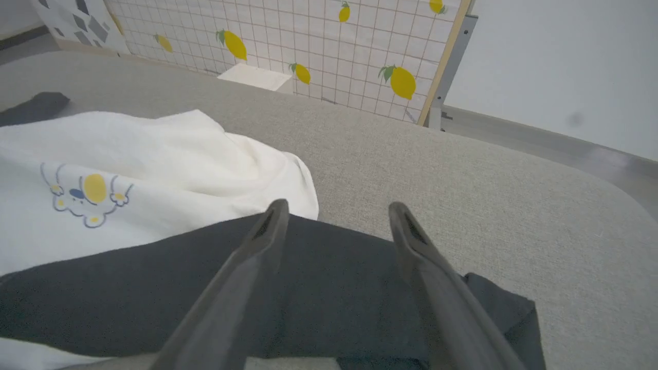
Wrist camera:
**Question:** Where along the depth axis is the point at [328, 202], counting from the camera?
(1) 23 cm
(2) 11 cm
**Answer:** 1

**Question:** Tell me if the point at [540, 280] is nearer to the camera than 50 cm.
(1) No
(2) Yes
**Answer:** 2

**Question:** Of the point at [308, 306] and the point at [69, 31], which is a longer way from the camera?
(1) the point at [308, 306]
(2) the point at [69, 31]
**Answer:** 2

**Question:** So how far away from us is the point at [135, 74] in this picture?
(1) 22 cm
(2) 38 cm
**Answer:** 2

